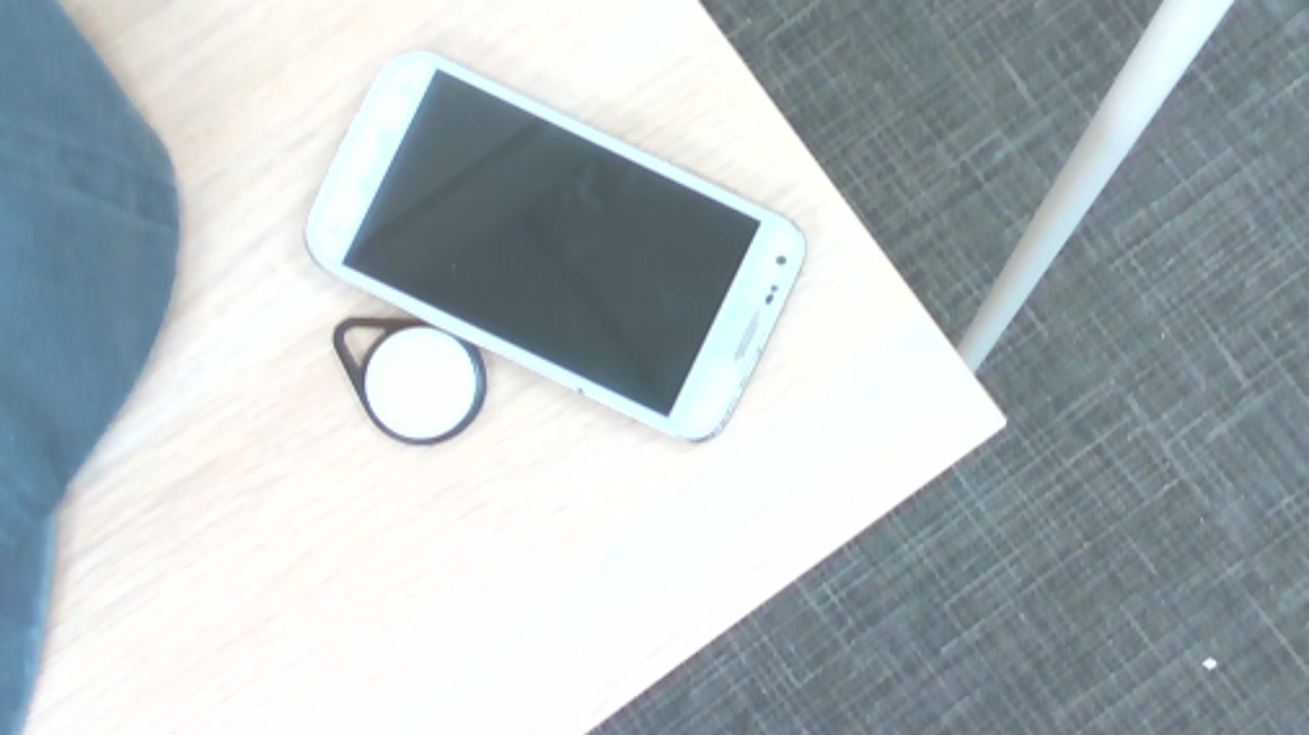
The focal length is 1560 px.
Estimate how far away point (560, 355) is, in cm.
43.0
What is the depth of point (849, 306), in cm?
43.7
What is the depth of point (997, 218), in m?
1.250
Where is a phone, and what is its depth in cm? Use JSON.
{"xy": [567, 241], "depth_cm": 43.1}
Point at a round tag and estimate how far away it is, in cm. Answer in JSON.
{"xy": [422, 384], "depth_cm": 43.5}
